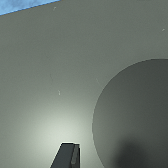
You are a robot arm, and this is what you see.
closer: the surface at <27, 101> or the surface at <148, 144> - The surface at <148, 144>.
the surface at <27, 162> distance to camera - 17.6 centimeters.
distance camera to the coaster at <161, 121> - 14.4 centimeters.
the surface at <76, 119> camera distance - 17.0 centimeters.
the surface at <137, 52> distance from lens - 16.4 centimeters.
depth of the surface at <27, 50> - 19.9 centimeters.
